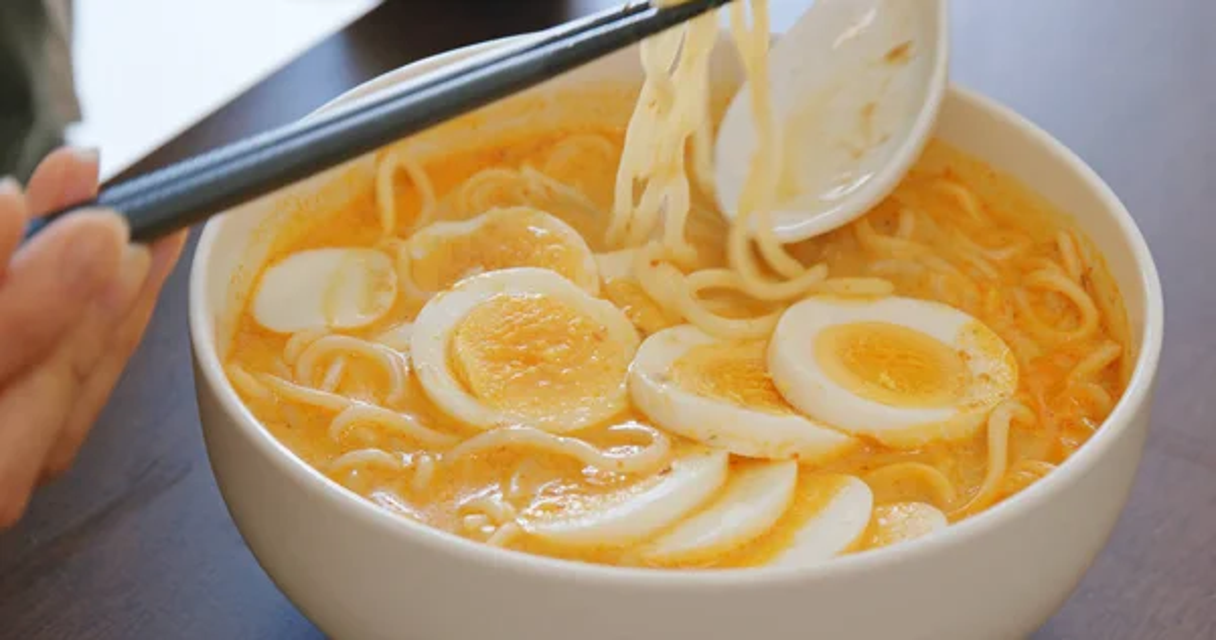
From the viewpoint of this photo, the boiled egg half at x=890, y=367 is 0.480 m away.
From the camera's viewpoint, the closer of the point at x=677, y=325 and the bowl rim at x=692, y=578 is the bowl rim at x=692, y=578.
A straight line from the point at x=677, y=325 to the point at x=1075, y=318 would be 0.093 m long.
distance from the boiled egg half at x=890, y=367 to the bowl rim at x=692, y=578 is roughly 0.119 m
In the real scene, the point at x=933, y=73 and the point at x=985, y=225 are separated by 0.045 m, point to point.
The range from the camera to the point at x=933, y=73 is 0.514 m.
